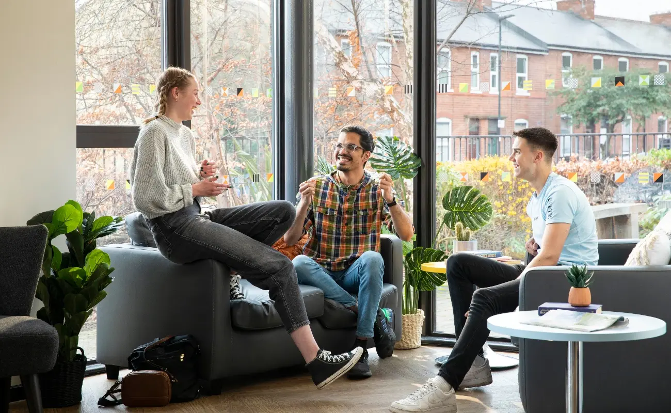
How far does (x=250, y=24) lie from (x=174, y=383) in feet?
8.28

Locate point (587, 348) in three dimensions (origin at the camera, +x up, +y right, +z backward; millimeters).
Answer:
(-548, 972, -2840)

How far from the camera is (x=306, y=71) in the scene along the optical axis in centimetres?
487

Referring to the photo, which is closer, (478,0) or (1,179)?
(1,179)

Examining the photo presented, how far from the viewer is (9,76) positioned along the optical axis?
343 cm

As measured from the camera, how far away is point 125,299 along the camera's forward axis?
3672mm

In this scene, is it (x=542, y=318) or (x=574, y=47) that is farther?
(x=574, y=47)

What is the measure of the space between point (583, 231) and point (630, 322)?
0.82 m

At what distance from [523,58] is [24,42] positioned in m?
2.78

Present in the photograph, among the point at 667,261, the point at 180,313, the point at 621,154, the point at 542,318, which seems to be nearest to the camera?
the point at 542,318

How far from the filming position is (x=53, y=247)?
3.34 meters

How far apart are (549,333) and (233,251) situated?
60.4 inches

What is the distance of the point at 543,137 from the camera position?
3416 mm

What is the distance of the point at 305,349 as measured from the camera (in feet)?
11.0

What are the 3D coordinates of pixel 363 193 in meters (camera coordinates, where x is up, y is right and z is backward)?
(0.07, 0.15, -4.04)

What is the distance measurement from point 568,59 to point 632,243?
126cm

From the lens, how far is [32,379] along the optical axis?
2789mm

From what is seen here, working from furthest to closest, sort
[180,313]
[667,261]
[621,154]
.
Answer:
[621,154], [180,313], [667,261]

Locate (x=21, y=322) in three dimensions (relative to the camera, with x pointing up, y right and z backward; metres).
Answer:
(-0.44, -1.20, -2.81)

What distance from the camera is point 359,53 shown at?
4828 millimetres

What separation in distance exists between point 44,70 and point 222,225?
3.81 feet

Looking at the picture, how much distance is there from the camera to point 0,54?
11.1 feet

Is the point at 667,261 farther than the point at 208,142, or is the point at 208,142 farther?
the point at 208,142
